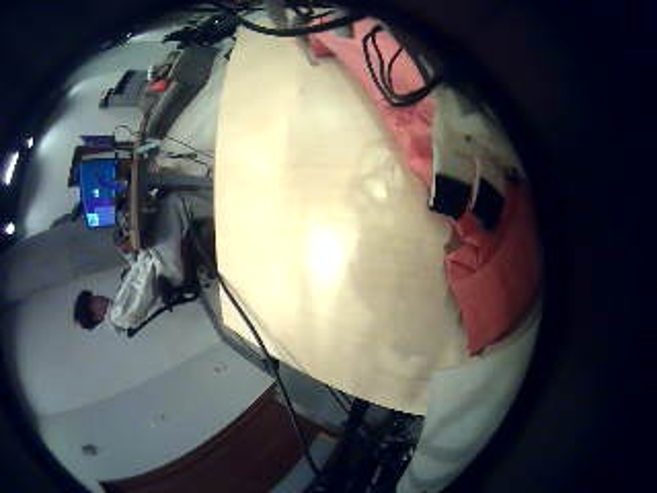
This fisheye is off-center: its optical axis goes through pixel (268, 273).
Input: Tell me which of the spot at pixel (263,385) and the spot at pixel (247,413) sits nearer to the lens.
Output: Going with the spot at pixel (247,413).
Input: For the log: distance between the spot at pixel (327,311) and the spot at pixel (257,144)? Measure in centimetres. No need to be exact.
Output: They're about 19cm apart.
Input: Give the depth of the spot at pixel (327,311) relative to the camera. Measure in centimetres. No need to be exact.
Output: Estimated at 13cm.
